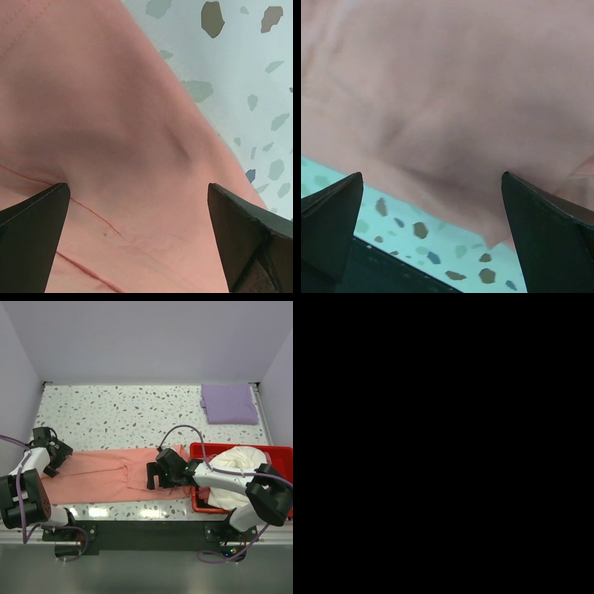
TCP to the pink cloth at [466, 91] along tool axis (meters)	0.042
the pink cloth at [466, 91] L/R	right
